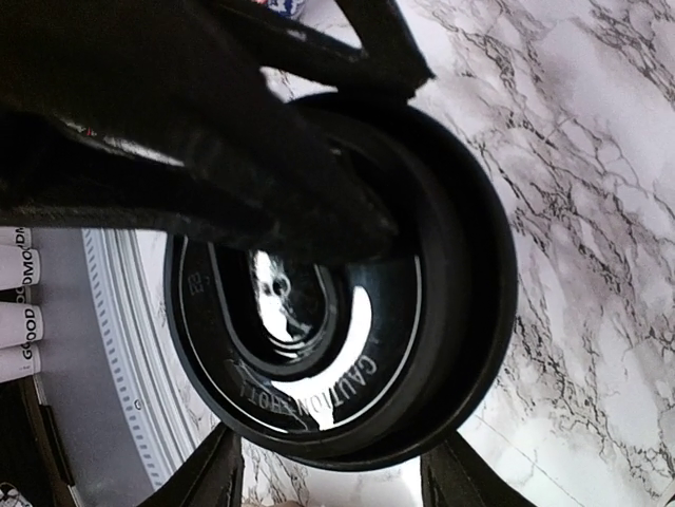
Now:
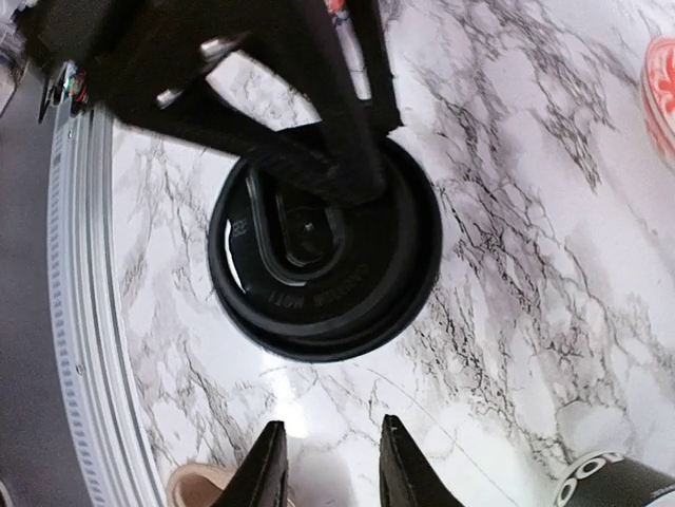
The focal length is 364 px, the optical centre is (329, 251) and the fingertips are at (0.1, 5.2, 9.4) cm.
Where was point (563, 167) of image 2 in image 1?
[632, 86]
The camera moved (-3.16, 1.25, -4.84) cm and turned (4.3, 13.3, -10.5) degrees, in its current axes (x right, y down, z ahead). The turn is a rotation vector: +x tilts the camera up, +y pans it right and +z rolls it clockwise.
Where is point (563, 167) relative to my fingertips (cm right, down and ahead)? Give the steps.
In image 1: (632, 86)
Lens distortion: too large to triangulate
Depth by eye ~ 20.7 cm
Right of the camera ~ 15.9 cm
Down from the camera ~ -5.7 cm
From the fingertips = (right, down, depth) - fingertips = (15.9, -5.7, 20.7) - (0.1, 5.2, 9.4) = (15.8, -10.9, 11.3) cm
Between the fingers? no
